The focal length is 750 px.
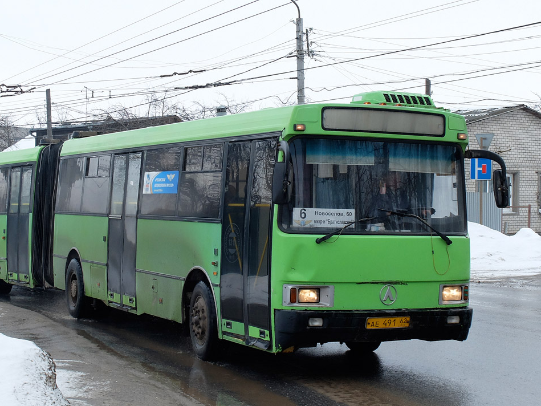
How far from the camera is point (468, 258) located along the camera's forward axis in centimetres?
788

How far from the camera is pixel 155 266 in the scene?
995 cm

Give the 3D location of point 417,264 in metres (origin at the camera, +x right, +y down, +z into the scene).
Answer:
(1.47, 0.61, 7.62)

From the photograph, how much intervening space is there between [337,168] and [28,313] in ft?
23.4

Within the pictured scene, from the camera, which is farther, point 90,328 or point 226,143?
point 90,328

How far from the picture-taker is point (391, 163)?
301 inches

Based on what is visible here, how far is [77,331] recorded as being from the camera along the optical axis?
11119 millimetres

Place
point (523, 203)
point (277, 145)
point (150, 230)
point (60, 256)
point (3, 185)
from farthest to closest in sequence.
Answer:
point (523, 203) → point (3, 185) → point (60, 256) → point (150, 230) → point (277, 145)

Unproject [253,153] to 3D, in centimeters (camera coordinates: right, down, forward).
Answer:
(-18, -54, 809)

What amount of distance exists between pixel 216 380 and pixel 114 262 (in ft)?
13.2

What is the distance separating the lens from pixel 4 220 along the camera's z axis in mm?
15924

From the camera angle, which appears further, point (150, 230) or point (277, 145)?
point (150, 230)

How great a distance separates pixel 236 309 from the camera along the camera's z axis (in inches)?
316

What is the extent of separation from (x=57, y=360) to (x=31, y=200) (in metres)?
7.02

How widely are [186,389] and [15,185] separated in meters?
9.75

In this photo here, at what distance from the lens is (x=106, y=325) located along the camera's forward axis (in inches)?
466

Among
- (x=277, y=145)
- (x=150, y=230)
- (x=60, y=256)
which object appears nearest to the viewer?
(x=277, y=145)

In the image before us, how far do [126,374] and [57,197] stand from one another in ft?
22.2

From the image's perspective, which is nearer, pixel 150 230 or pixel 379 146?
pixel 379 146

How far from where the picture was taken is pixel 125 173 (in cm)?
1114

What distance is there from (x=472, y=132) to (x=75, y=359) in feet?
94.7

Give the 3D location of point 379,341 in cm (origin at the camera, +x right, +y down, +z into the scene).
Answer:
(109, 138, 757)

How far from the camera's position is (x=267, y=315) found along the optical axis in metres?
7.45
